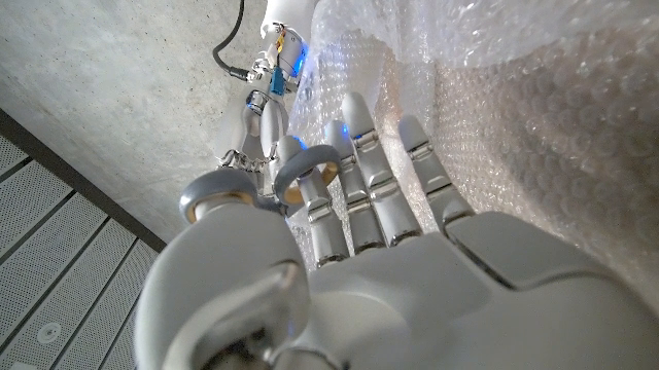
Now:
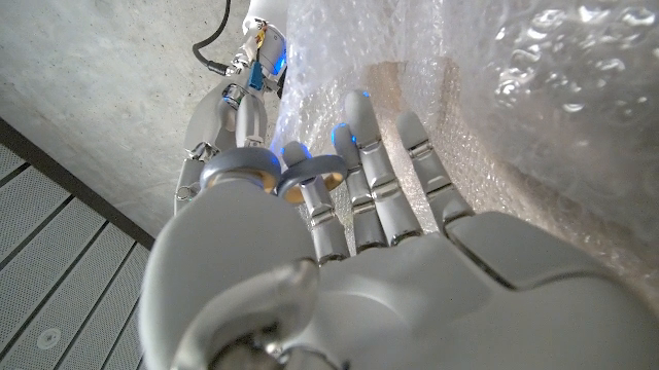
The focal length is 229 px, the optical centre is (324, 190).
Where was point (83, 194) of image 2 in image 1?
[85, 190]
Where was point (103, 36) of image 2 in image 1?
[106, 30]
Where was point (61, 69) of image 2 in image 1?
[64, 63]
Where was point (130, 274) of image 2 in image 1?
[131, 270]
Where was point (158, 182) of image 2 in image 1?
[159, 178]
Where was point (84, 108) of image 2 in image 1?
[87, 102]
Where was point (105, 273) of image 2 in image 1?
[106, 269]
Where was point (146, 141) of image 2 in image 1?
[148, 136]
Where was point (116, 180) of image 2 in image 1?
[118, 175]
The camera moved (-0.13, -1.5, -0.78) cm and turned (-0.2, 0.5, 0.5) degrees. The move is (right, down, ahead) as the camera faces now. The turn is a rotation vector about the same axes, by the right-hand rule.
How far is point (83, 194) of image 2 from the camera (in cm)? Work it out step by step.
In image 1: (85, 190)
Lens distortion: small
With the camera's turn undone = (85, 190) rotated by (0.2, -0.5, -0.5) degrees = (81, 191)
Disparity in y = 191 - 194 = -3 px, too small to triangulate
Depth by eye ≈ 122.2 cm
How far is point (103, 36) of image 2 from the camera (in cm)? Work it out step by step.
In image 1: (106, 30)
Lens distortion: small, but non-square pixels can throw off triangulation
Depth by eye ≈ 78.8 cm
